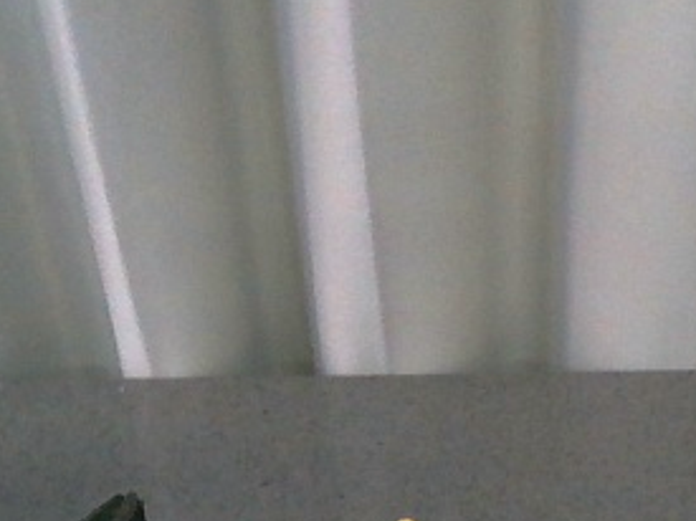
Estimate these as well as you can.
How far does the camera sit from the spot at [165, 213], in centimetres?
63.3
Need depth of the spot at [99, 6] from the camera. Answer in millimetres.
559
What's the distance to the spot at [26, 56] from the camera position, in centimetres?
63.2
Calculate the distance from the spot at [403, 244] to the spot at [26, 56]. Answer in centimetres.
25.1
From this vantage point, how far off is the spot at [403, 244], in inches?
24.7
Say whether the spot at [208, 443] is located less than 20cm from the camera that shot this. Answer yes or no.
No.
